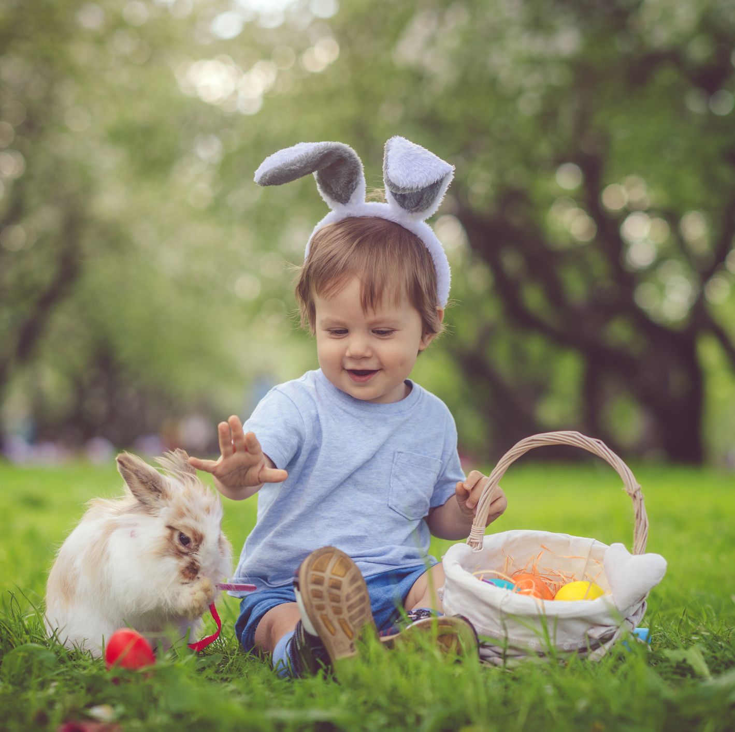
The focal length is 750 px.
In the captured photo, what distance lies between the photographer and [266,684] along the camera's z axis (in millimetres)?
1950

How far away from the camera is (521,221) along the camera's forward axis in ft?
42.0

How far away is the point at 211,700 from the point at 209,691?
0.12m

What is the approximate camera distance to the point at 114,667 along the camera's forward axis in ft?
6.05

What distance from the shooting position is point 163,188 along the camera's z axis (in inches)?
545

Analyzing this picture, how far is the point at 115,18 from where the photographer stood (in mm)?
12797

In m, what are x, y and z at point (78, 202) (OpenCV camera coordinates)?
(-6.13, -3.49, 16.00)

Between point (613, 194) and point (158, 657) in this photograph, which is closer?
point (158, 657)

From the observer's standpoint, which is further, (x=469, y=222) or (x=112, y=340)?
(x=112, y=340)

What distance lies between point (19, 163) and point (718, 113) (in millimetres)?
12132

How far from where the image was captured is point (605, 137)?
9.94 metres

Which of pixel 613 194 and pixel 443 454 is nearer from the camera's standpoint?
pixel 443 454

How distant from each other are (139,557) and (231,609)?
1.05 meters

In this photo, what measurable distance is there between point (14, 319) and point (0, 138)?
5004 mm

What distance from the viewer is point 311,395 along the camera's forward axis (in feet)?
8.59

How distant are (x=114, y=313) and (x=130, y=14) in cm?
871

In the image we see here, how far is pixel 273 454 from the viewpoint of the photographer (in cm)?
237

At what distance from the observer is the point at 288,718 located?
1543 mm

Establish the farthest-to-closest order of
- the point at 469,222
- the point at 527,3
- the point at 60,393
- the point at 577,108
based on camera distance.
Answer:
1. the point at 60,393
2. the point at 469,222
3. the point at 577,108
4. the point at 527,3

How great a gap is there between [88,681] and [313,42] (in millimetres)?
10975

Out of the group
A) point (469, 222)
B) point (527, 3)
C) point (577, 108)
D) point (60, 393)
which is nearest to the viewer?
point (527, 3)

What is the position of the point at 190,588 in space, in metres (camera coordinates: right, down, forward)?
(-0.49, 0.62, 2.10)

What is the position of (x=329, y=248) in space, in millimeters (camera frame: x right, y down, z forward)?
(-128, -396, 2541)
